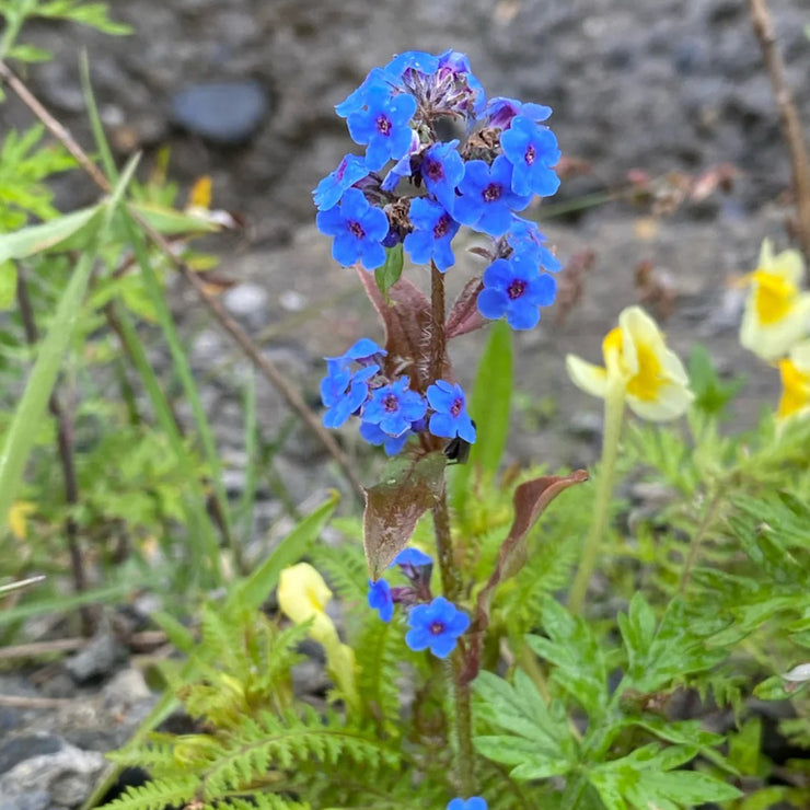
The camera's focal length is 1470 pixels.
Measured across, the thin branch @ (62, 454) comes to 4 mm.
Edge to edge, the green leaf @ (493, 400) spans 10 mm.
To fit around the pebble @ (221, 111), the fingers should spread 30 mm.
